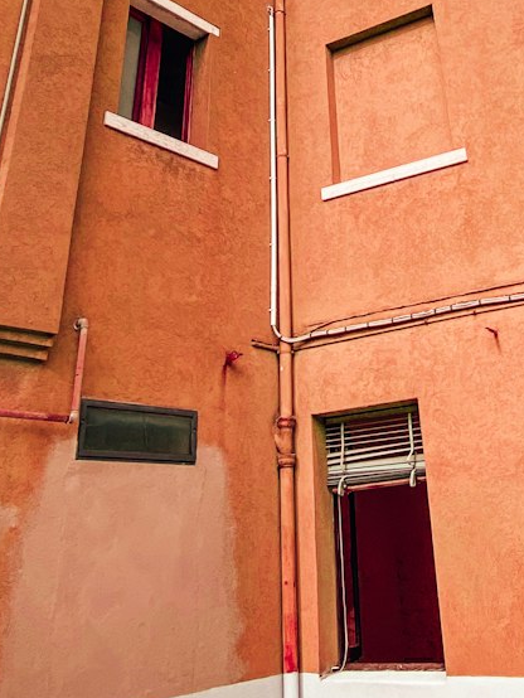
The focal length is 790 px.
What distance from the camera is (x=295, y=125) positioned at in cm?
902

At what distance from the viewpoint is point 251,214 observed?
27.7 ft

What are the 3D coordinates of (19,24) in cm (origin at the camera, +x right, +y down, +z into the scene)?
(-214, -284, 649)

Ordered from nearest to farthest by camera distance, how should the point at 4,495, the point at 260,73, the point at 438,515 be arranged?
the point at 4,495 → the point at 438,515 → the point at 260,73

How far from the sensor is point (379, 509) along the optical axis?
535 inches

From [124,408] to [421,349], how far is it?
2.78m

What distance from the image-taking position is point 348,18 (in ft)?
28.9

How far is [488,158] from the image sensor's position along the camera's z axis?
746 centimetres

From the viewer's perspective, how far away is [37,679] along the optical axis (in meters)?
6.05

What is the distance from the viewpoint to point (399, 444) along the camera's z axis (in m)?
7.84

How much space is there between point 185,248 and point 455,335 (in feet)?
8.74

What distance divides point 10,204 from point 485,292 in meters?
4.22

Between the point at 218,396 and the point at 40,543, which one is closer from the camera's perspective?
the point at 40,543

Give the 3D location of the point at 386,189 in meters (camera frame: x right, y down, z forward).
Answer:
(1.29, -1.69, 8.10)

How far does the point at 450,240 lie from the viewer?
24.8ft

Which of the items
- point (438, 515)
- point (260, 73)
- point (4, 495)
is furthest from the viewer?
point (260, 73)

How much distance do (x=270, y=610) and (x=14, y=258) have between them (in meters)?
3.97

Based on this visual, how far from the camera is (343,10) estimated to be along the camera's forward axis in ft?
29.2

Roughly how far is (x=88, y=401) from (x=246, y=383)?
1824 millimetres

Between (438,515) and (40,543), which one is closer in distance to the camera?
(40,543)

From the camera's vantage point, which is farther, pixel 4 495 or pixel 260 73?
pixel 260 73

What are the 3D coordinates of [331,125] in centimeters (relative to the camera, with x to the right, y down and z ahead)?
(80, -258, 876)

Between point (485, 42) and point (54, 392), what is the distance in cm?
537
